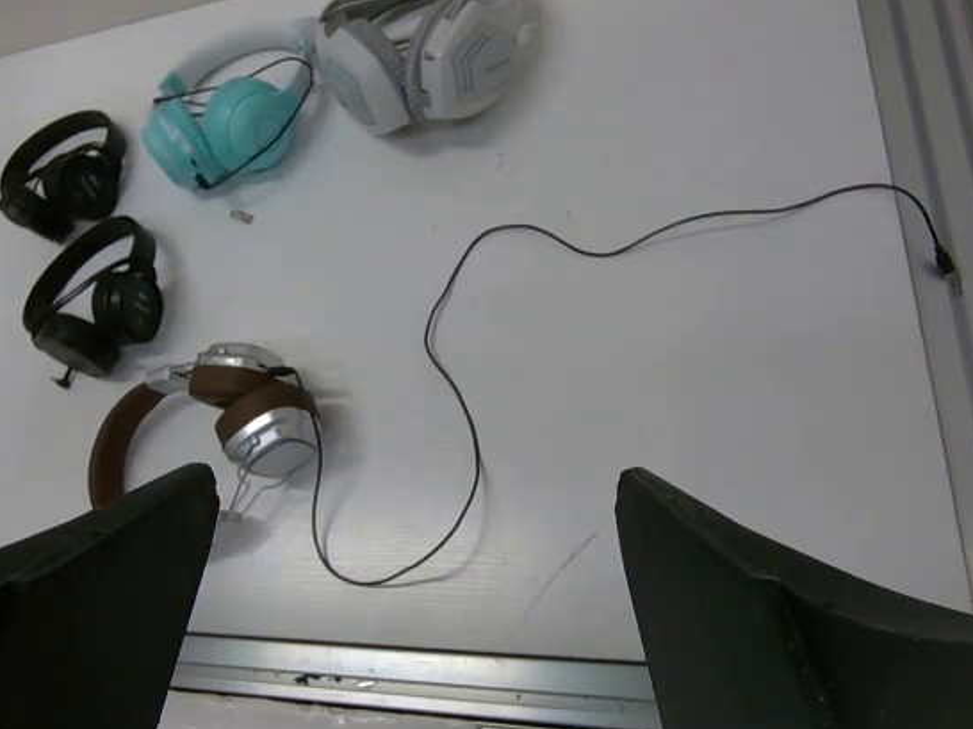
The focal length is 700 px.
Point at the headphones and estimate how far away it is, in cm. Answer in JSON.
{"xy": [77, 180], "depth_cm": 70.4}
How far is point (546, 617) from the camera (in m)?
0.474
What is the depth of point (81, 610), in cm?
9.4
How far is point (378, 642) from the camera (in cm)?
50.2
